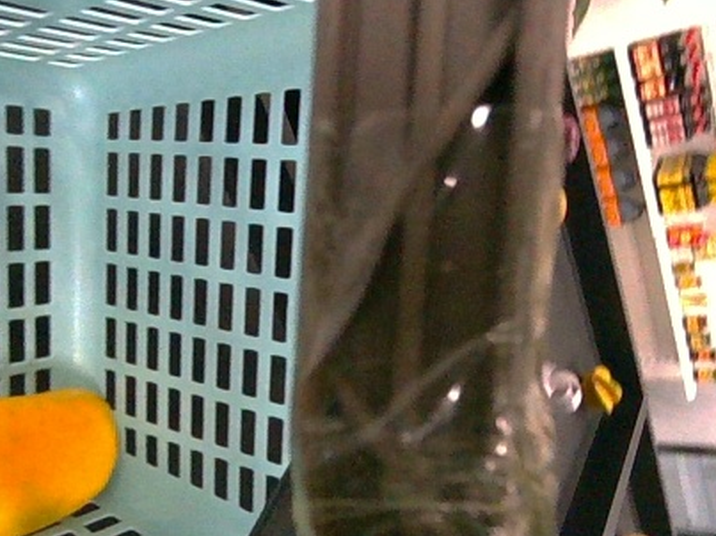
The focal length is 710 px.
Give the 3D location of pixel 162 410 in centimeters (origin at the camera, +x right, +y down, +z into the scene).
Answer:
(-9.5, 6.9, 33.6)

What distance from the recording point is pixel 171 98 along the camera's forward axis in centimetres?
30.2

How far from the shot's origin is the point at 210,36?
0.276 m

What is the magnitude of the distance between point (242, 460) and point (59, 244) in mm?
143

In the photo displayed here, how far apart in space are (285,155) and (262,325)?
7.3cm

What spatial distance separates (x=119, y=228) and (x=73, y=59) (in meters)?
0.081

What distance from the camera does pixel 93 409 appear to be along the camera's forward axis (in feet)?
1.114

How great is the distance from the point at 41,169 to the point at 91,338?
8.8cm

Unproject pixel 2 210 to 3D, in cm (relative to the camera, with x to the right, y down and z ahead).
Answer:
(-16.9, -2.7, 32.6)

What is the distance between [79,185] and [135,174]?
3.6cm

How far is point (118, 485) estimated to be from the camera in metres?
0.344

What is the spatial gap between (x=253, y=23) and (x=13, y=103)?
13.3cm

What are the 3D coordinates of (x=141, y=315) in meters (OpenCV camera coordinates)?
(-0.106, 0.023, 0.339)

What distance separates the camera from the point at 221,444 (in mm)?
319

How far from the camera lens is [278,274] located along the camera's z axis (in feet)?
0.979

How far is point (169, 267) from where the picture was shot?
1.072ft

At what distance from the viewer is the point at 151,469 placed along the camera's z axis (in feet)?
1.117

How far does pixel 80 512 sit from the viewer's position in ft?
1.089
